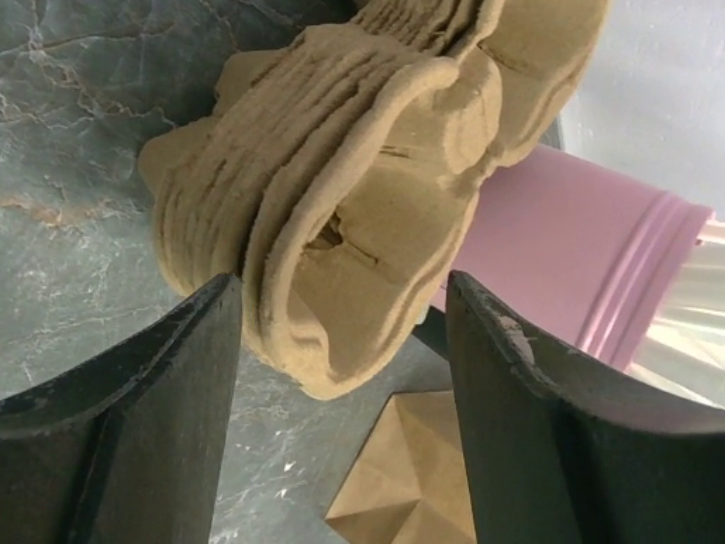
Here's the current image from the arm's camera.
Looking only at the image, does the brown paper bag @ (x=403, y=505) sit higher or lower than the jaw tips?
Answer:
The brown paper bag @ (x=403, y=505) is lower in the image.
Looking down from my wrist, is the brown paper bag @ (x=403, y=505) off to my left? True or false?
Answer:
False.
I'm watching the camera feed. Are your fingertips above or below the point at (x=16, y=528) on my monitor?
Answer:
In the picture, the fingertips are above the point at (x=16, y=528).
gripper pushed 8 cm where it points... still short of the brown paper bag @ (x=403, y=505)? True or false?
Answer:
False.
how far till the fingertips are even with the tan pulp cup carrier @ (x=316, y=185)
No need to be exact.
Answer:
2 cm along the approach axis.
